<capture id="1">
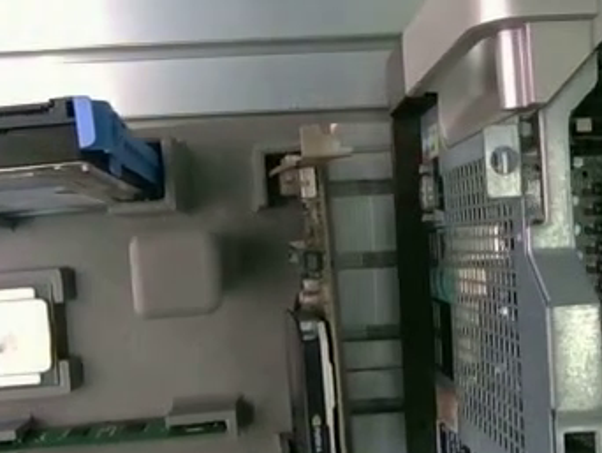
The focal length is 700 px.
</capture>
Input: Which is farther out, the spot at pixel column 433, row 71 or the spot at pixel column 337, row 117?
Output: the spot at pixel column 337, row 117
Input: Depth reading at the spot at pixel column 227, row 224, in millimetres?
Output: roughly 372 millimeters
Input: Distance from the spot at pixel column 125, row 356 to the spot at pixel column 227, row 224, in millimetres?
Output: roughly 89 millimeters
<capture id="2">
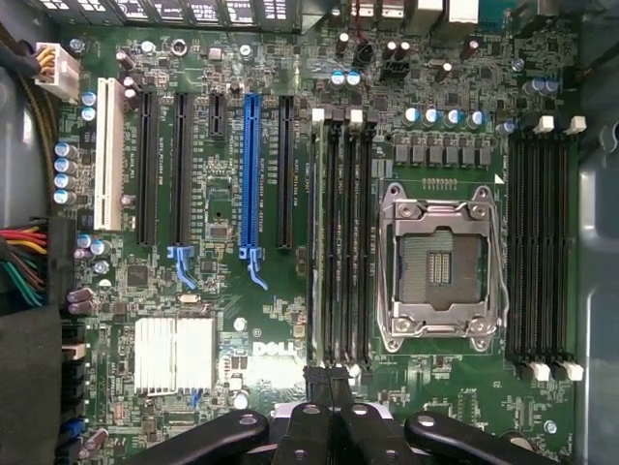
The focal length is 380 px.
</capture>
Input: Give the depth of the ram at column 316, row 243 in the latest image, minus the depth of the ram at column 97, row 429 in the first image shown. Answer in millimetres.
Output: -124 millimeters
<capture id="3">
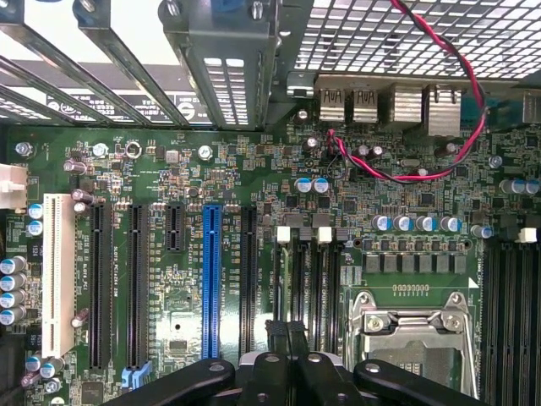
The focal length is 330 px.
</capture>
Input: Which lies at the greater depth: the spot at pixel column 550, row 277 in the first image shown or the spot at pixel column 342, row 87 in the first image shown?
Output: the spot at pixel column 342, row 87 in the first image shown
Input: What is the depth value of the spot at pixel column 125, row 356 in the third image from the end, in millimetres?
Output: roughly 366 millimeters
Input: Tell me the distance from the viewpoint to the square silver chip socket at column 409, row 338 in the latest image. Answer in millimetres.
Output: roughly 190 millimeters
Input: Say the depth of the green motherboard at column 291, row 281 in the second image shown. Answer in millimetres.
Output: roughly 233 millimeters
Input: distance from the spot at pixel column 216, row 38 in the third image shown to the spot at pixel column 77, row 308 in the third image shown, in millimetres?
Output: roughly 173 millimeters
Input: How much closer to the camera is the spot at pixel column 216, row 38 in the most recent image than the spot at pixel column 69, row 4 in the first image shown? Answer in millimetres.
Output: 296 millimeters
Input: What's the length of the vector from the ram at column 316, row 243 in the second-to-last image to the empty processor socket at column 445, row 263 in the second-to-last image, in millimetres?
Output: roughly 81 millimeters
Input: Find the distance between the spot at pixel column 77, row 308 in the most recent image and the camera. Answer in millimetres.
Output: roughly 187 millimeters
